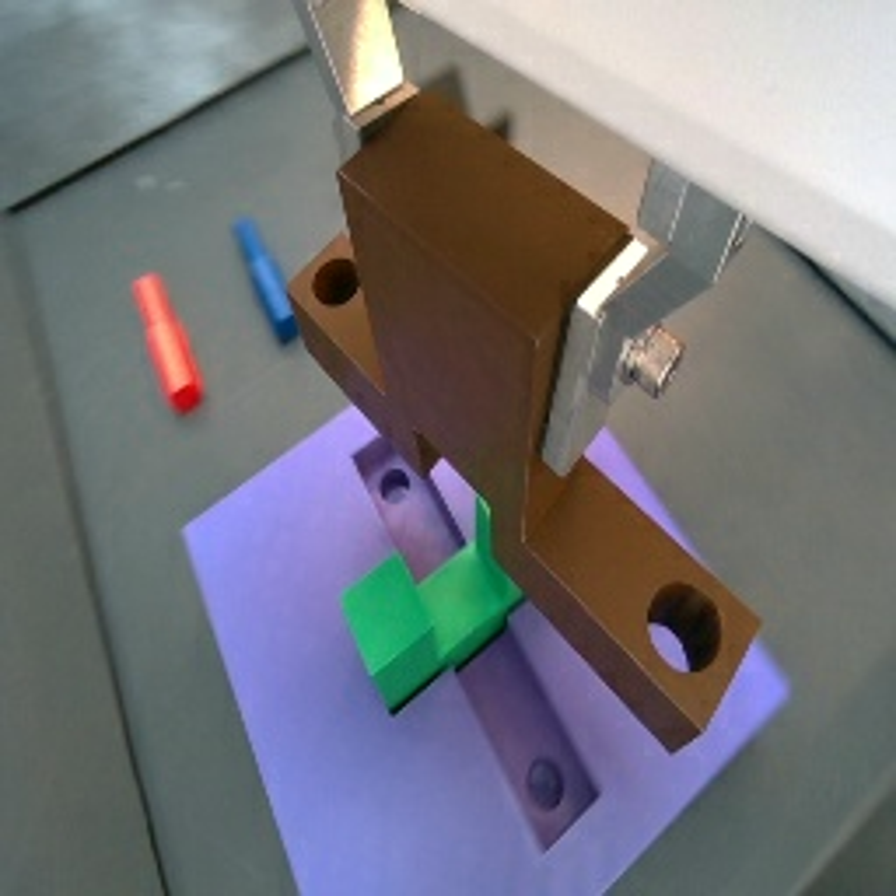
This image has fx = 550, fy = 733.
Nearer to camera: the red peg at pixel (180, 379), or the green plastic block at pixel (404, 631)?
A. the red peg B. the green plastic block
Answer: B.
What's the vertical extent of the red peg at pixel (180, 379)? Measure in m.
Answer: 0.020 m.
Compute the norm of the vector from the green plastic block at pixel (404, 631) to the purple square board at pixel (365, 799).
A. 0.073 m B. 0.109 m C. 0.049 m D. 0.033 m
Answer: A.
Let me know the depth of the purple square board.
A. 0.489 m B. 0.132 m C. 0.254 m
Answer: C.
